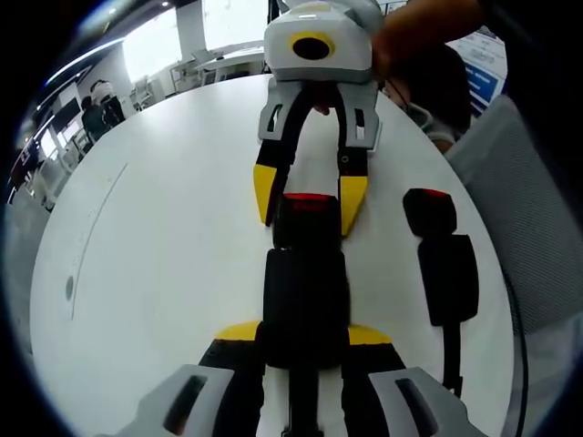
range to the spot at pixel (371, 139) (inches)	5.1
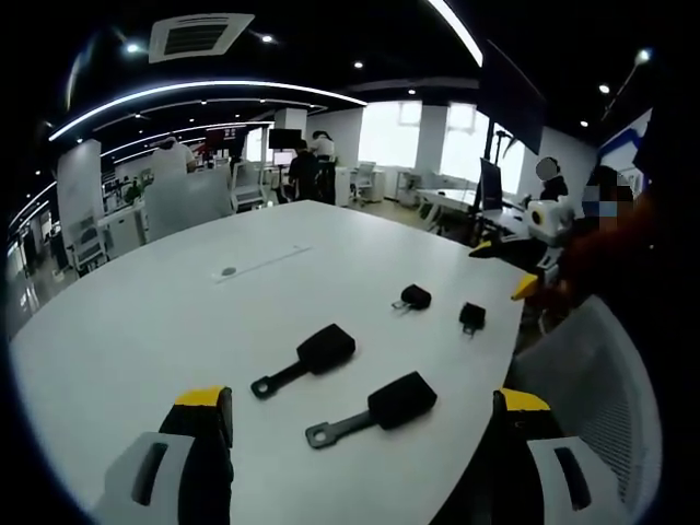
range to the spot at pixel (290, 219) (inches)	36.4
